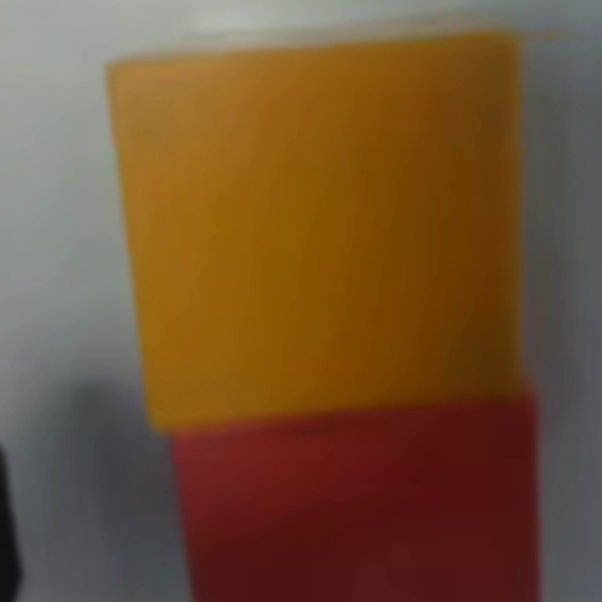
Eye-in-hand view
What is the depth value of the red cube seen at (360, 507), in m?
0.116 m.
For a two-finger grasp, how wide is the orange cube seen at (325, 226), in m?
0.041 m.
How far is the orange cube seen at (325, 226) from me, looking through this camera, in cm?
10.5 cm.
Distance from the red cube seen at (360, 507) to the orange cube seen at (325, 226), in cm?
3.4 cm.
